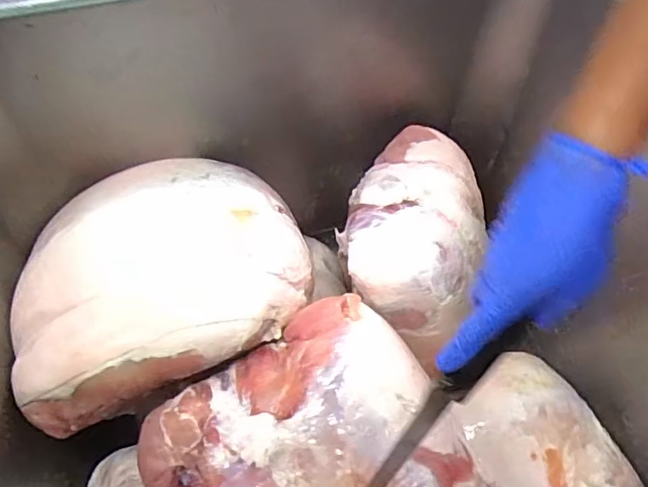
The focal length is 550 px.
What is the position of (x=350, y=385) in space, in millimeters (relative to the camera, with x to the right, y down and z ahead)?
(23, 122, 476)

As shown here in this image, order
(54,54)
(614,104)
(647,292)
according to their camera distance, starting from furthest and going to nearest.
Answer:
(647,292), (54,54), (614,104)

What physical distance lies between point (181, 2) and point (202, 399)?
37.2 cm

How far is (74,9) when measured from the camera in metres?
0.49

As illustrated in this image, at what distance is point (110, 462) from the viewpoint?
61.5 cm

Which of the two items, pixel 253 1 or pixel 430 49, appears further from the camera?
pixel 430 49

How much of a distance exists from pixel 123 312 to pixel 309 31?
1.131ft

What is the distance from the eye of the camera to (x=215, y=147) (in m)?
0.70

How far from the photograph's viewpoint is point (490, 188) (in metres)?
0.83

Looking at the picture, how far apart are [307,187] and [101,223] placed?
32.7 cm

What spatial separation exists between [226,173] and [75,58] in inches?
7.34

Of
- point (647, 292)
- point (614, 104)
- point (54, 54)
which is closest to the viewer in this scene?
point (614, 104)

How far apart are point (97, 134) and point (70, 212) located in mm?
94

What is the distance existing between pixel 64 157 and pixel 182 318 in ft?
0.86

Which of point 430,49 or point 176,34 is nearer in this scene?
point 176,34

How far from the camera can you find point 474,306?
36.7 centimetres

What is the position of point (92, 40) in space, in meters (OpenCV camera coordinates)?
(-0.220, -0.193, 0.525)

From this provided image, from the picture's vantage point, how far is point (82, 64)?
544mm

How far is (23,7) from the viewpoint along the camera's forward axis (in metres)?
0.48

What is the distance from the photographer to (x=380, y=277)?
0.59 meters

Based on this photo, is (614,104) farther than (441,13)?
No

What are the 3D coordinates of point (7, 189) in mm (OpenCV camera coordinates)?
(-342, -58, 598)

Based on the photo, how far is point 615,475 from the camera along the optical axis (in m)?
0.61
